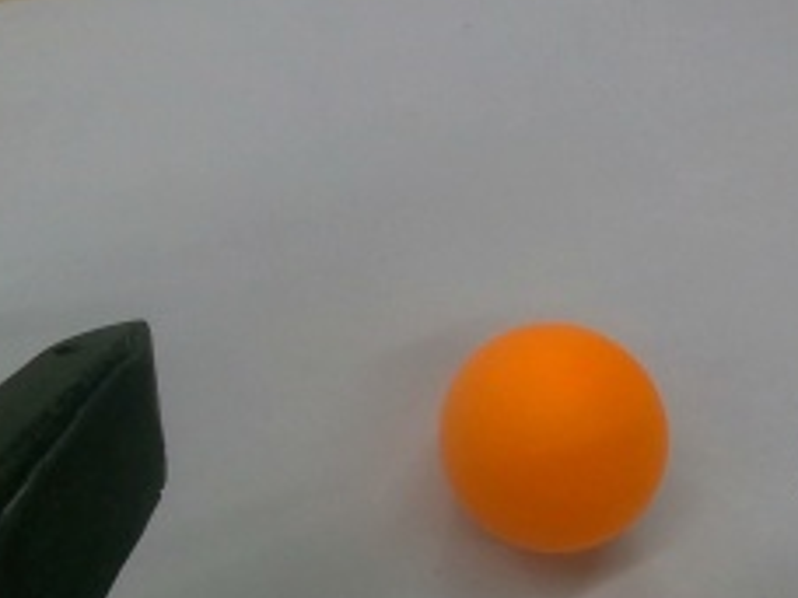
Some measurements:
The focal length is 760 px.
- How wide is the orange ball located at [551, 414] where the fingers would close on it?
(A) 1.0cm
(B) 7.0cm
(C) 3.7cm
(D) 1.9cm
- C
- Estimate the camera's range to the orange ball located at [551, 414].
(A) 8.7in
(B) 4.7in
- B
